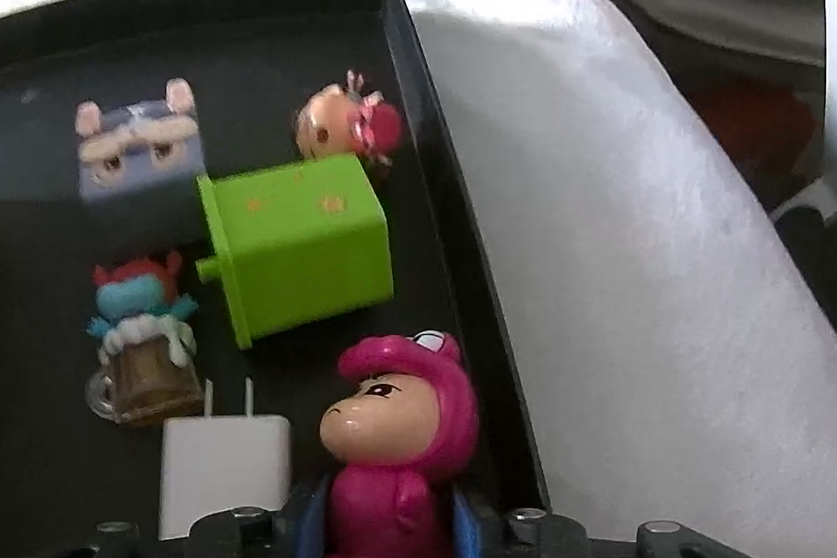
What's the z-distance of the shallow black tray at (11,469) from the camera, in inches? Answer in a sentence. From where the picture was taken, the shallow black tray at (11,469) is about 6.1 inches away.
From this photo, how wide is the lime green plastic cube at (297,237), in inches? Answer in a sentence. Side to side, the width of the lime green plastic cube at (297,237) is about 2.1 inches.
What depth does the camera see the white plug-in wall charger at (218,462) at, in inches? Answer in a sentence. The distance from the camera to the white plug-in wall charger at (218,462) comes out to 5.8 inches.
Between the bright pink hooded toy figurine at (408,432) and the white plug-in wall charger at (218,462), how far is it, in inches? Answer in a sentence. The direct distance between the white plug-in wall charger at (218,462) and the bright pink hooded toy figurine at (408,432) works out to 2.2 inches.
